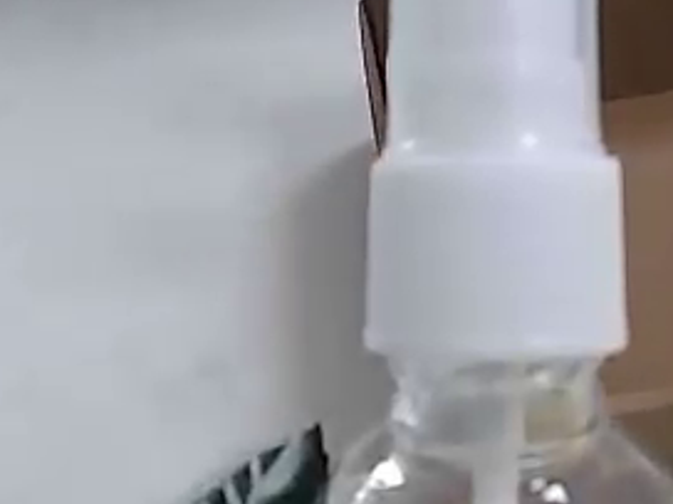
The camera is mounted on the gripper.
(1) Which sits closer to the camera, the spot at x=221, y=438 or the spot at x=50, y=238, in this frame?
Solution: The spot at x=221, y=438.
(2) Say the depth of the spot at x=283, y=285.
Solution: 0.318 m.
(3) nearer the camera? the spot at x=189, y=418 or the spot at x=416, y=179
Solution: The spot at x=416, y=179.
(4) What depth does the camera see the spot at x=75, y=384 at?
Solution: 0.307 m.
